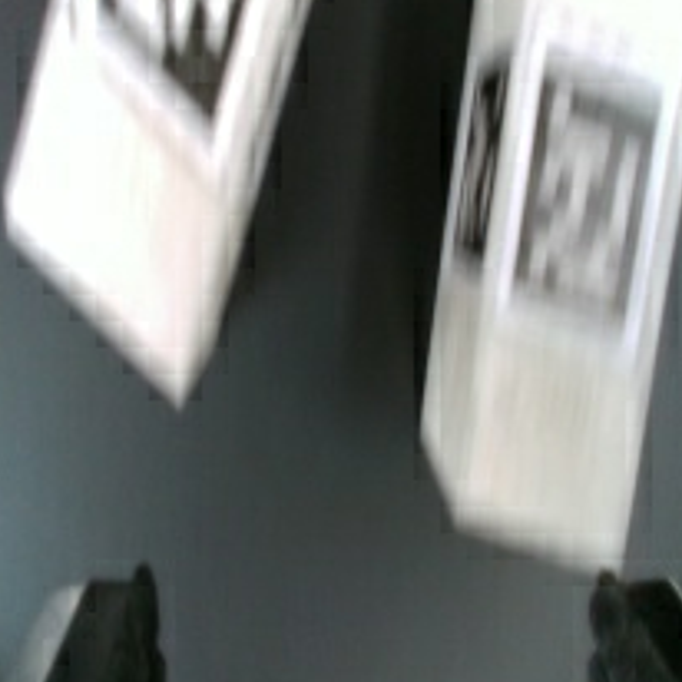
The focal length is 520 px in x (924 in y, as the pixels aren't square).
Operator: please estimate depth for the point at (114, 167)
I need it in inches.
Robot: approx. 3.2 inches
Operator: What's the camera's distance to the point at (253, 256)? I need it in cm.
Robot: approx. 11.3 centimeters
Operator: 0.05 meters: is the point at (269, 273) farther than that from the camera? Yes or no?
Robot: yes
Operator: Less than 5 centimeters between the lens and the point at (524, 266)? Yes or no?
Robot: no
